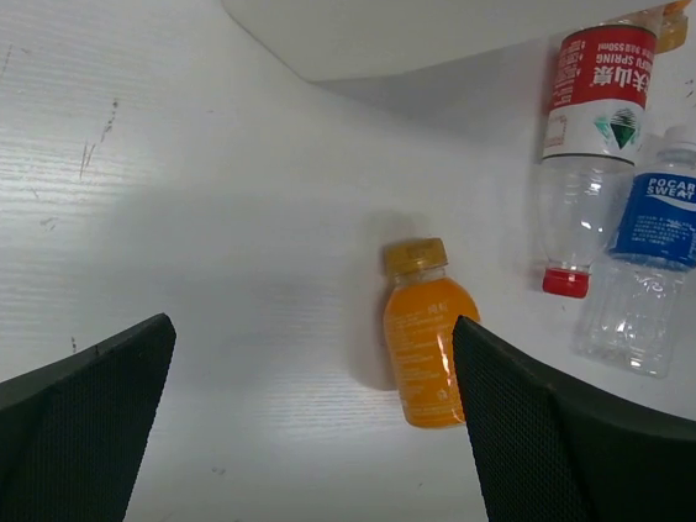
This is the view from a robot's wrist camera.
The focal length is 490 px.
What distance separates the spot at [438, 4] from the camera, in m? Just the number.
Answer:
0.175
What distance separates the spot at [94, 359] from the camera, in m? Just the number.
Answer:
0.102
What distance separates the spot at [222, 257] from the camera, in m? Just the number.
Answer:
0.290
